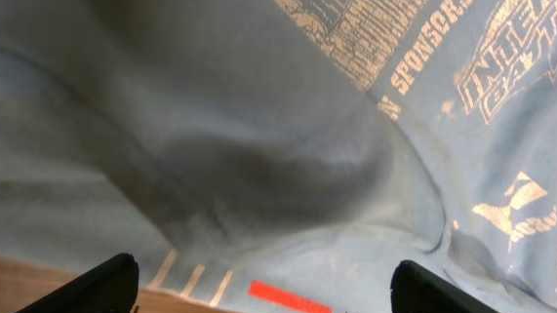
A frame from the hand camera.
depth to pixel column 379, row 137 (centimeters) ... 14.2
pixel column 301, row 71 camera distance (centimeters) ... 11.8
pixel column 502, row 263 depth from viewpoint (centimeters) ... 22.2
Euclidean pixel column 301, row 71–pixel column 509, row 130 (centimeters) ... 12.2
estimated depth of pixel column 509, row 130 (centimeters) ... 16.6
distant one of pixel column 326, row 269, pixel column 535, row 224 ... pixel column 535, row 224
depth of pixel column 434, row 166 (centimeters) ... 16.0
